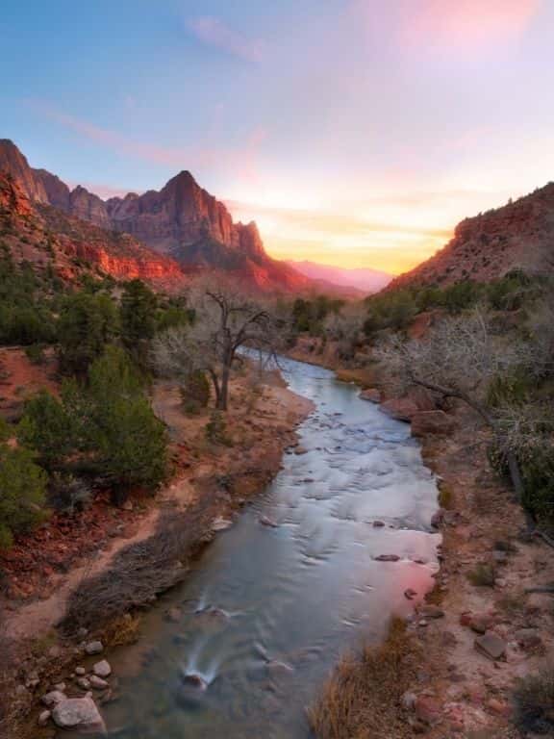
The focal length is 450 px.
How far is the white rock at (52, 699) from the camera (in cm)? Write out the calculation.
Opposite edges: (43, 704), (64, 692)
True size ≈ 36.2 cm
Apparent size = √((64 - 43)² + (704 - 692)²) = 24 px
Distance = focal length × true size / apparent size = 450 × 36.2 / 24 = 678.8 cm
